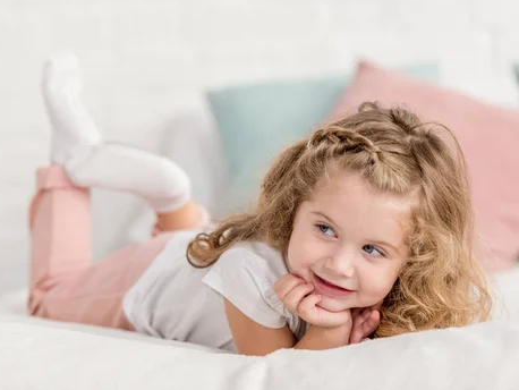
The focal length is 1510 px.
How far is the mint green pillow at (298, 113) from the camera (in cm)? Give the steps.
Endpoints: (211, 114), (438, 76)
Actual size: about 35.6 cm
Size in the image = sqrt((438 - 211)^2 + (114 - 76)^2) = 230 px
Depth = focal length * actual size / size in the image = 1510 * 35.6 / 230 = 233.7 cm
